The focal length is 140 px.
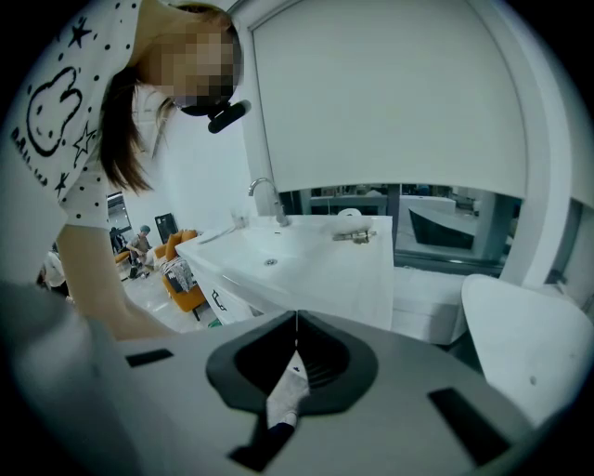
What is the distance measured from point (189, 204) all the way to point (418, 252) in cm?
238.6

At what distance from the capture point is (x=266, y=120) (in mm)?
745

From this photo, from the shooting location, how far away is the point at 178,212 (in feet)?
6.499

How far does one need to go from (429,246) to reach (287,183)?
1.172 metres

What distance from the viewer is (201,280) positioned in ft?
2.104

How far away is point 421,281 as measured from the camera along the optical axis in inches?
24.10

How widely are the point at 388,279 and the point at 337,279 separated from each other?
10.6 centimetres

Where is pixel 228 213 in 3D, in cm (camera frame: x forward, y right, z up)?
(106.5, -56.5, 21.2)

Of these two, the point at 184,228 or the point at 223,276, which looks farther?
the point at 184,228

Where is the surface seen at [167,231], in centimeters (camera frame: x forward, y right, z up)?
(237.2, -280.6, 18.0)

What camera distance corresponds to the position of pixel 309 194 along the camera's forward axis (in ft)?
4.384

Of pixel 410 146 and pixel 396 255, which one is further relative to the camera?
pixel 396 255

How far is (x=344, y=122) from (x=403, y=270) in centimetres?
87.0

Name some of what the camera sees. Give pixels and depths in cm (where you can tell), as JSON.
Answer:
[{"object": "tap", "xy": [280, 216], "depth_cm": 64.8}, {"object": "orange seat", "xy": [189, 302], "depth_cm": 95.2}, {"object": "white vanity", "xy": [307, 270]}]

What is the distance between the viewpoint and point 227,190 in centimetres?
96.5

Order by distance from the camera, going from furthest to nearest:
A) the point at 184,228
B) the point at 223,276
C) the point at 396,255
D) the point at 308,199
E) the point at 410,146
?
the point at 184,228 → the point at 308,199 → the point at 396,255 → the point at 410,146 → the point at 223,276

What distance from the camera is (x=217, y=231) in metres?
0.783

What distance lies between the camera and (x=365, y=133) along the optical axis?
1.699ft
